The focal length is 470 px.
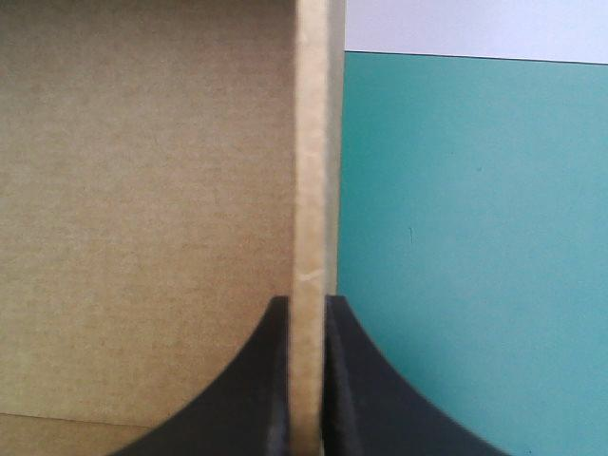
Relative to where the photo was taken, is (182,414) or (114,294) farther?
(114,294)

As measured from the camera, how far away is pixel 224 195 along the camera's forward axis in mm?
192

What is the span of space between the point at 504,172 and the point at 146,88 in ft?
1.165

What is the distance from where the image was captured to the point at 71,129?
198 mm

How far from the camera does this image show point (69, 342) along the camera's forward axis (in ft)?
0.637

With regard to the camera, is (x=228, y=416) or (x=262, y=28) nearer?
(x=228, y=416)

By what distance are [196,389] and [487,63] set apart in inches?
18.11

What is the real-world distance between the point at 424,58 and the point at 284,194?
1.351 feet

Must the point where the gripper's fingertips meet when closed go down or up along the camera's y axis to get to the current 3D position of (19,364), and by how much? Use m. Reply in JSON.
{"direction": "down", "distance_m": 0.035}

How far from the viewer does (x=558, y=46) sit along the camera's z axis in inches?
19.44

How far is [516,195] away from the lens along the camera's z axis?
1.409ft

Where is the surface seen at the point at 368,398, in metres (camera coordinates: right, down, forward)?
(0.010, 0.031, 0.075)

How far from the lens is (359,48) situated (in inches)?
22.61

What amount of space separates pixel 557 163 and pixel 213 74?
0.360 m

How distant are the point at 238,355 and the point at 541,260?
1.223 ft

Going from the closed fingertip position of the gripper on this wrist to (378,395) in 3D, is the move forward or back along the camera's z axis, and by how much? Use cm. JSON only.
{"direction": "back", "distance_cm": 4.7}

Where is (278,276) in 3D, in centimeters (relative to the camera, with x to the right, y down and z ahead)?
(-1.0, 2.8, 18.7)

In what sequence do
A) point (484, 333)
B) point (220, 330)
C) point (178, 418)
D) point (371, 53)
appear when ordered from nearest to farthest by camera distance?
point (178, 418) → point (220, 330) → point (484, 333) → point (371, 53)

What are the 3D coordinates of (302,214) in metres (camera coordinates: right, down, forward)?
(0.000, 0.002, 0.086)

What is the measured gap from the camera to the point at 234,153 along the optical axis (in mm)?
192

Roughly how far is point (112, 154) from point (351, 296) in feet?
0.923

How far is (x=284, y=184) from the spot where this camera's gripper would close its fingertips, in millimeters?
79

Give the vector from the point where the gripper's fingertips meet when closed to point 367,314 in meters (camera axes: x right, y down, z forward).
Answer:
(0.055, 0.064, 0.292)

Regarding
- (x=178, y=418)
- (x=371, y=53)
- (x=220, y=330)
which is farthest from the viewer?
(x=371, y=53)

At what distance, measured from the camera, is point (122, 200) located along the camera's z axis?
0.641 feet

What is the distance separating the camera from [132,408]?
0.192m

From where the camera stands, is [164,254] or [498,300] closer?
[164,254]
